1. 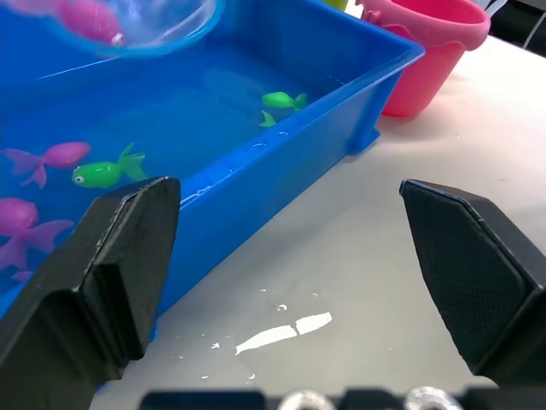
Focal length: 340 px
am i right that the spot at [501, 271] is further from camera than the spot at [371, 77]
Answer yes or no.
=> No.
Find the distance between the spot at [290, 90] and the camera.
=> 29.7 cm.
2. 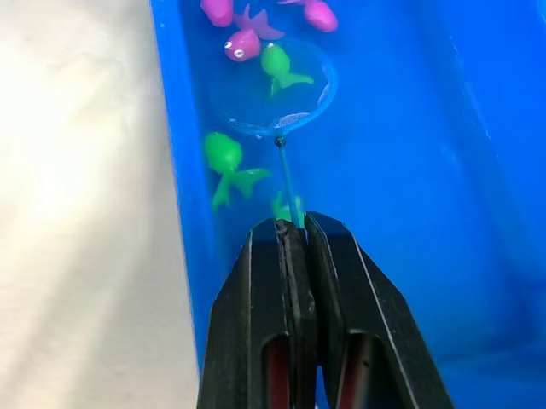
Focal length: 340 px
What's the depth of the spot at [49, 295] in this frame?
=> 17.4 cm.
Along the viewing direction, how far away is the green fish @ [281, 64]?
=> 17.7 cm.
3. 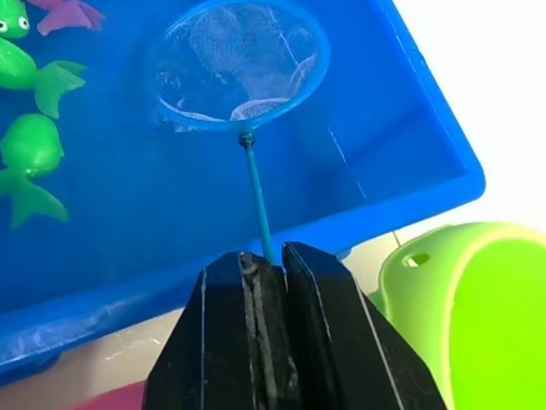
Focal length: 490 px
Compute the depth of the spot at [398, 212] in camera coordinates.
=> 16.7 cm.
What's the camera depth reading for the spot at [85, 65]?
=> 19.6 cm.
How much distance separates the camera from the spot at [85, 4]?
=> 20.3 cm.
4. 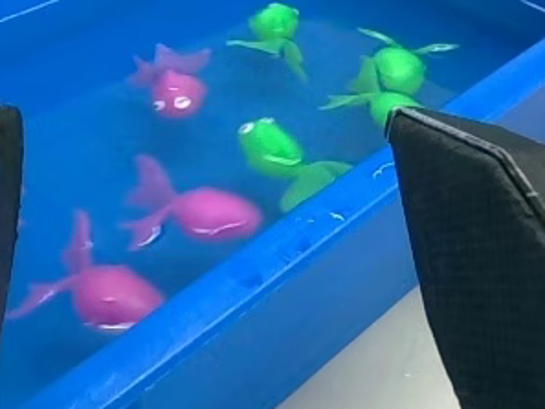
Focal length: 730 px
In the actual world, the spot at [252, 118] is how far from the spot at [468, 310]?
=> 17.9 cm.
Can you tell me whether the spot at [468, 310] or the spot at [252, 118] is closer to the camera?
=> The spot at [468, 310].
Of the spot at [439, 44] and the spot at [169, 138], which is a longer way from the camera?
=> The spot at [439, 44].
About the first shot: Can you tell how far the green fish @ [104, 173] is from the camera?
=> 19.0 cm.
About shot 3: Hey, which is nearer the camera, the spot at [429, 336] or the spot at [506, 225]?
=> The spot at [429, 336].
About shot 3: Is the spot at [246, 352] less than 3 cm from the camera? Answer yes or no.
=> No.
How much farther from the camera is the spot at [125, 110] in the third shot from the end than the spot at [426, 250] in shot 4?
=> 11.9 cm.
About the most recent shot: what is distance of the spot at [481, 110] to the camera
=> 15.4 cm.
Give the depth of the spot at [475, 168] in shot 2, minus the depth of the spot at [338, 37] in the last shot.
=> -10.3 cm.
